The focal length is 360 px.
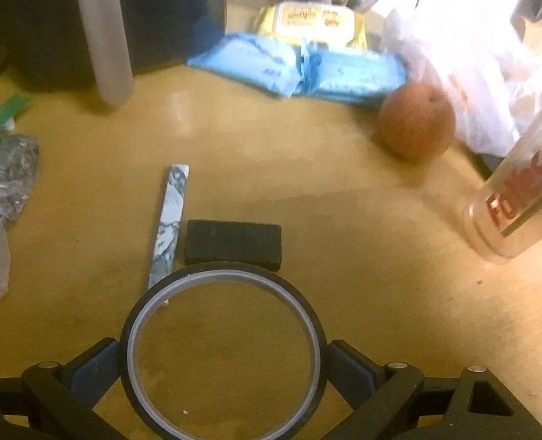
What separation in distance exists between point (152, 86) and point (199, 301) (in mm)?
241

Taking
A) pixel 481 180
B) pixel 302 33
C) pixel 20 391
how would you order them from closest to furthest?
pixel 20 391, pixel 481 180, pixel 302 33

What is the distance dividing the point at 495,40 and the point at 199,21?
1.033ft

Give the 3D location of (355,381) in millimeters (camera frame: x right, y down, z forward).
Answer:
(31, 55, 114)

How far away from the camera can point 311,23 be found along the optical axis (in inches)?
15.43

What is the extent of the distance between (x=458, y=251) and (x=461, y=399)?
0.256 meters

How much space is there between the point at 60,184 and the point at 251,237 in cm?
17.5

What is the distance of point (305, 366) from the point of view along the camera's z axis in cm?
22.9

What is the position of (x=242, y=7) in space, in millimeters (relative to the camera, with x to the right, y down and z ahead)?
(-32, -317, 470)

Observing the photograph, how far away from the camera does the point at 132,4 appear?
28.1cm

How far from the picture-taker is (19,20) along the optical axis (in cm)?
24.7

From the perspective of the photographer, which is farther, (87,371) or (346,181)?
(346,181)

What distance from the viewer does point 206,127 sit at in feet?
1.076

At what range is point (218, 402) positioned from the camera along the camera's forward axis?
0.208 metres

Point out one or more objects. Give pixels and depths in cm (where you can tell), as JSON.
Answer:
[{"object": "dark tape ring", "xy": [222, 272]}, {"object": "black rectangular block", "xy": [233, 246], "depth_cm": 25.0}, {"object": "wooden table", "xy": [349, 239], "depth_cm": 28.6}, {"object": "marbled white stick", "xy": [170, 224], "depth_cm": 25.8}]

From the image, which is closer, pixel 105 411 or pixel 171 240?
pixel 105 411

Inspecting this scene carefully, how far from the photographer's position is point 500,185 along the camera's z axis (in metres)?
0.259

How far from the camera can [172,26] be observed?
12.87 inches
